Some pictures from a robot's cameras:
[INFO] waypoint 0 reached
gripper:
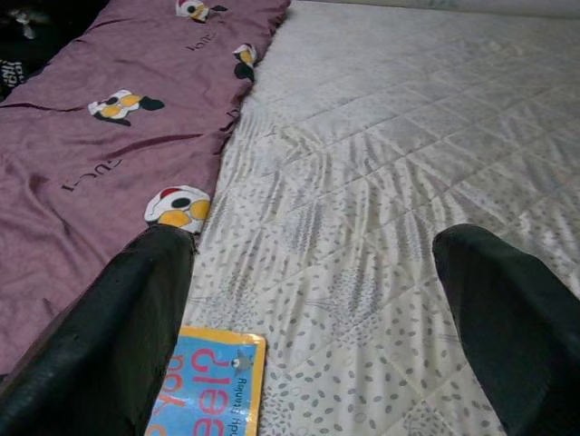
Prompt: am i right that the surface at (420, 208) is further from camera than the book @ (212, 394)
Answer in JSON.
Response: {"estimate": true}

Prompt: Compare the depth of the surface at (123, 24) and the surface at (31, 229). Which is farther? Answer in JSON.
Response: {"estimate": "surface at (123, 24)"}

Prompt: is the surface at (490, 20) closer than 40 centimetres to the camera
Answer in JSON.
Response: {"estimate": false}

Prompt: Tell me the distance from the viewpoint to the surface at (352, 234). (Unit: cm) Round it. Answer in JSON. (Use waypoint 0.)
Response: {"estimate_cm": 50}

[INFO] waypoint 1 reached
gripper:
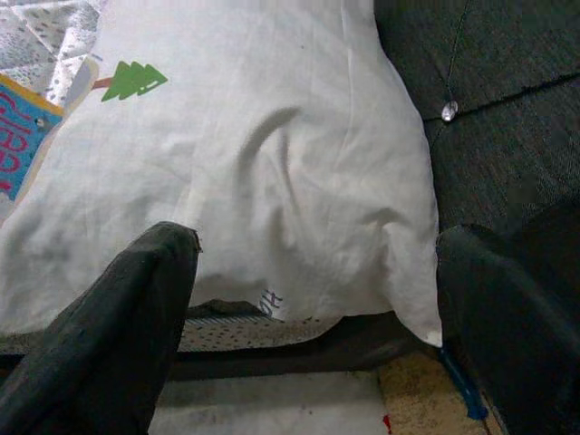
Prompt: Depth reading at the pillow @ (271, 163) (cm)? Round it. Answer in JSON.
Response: {"estimate_cm": 26}

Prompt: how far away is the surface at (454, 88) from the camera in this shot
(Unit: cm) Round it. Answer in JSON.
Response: {"estimate_cm": 34}

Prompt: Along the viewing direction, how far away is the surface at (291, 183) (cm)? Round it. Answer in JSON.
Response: {"estimate_cm": 26}

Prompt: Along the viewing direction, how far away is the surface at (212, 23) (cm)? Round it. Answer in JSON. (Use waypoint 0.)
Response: {"estimate_cm": 95}

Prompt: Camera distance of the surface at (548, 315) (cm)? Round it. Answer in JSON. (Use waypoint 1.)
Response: {"estimate_cm": 6}

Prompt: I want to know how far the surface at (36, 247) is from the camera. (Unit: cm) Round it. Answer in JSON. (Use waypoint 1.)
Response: {"estimate_cm": 27}

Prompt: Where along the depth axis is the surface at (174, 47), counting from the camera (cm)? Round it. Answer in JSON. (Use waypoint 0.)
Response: {"estimate_cm": 85}

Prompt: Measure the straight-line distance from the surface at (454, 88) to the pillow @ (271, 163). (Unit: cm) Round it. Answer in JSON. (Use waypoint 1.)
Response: {"estimate_cm": 20}

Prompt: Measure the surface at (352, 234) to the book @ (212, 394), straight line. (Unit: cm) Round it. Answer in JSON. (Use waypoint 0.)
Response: {"estimate_cm": 26}

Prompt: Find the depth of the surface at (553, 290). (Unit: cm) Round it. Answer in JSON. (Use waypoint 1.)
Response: {"estimate_cm": 7}

